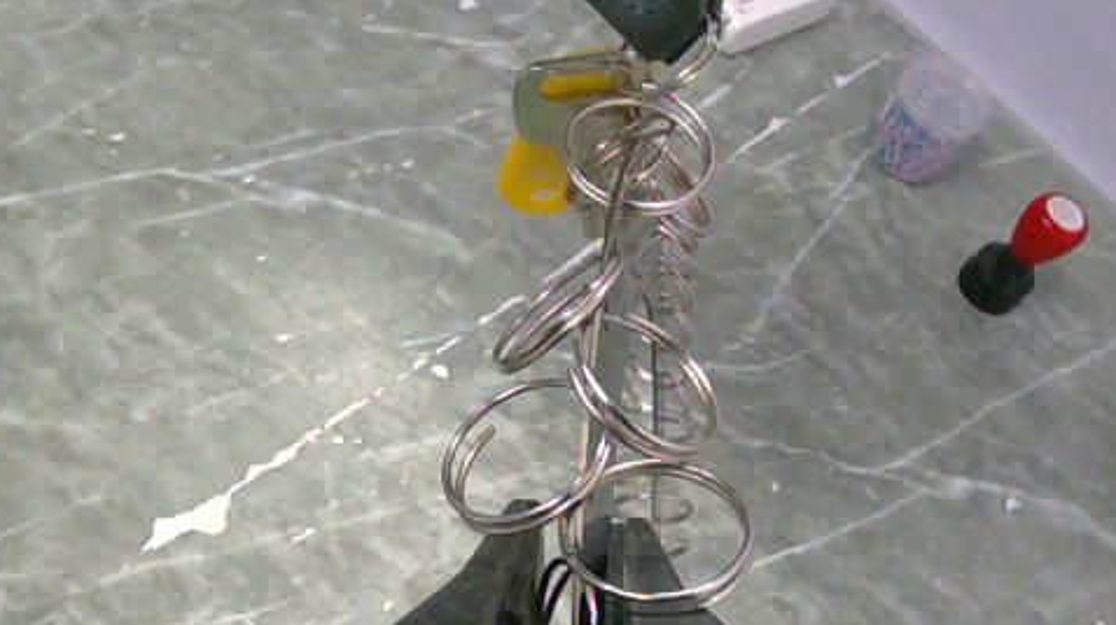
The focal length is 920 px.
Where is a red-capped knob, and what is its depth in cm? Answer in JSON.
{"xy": [1054, 225], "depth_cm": 50.2}
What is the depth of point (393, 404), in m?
0.438
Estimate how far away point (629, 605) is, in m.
0.103
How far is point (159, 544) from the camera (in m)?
0.384
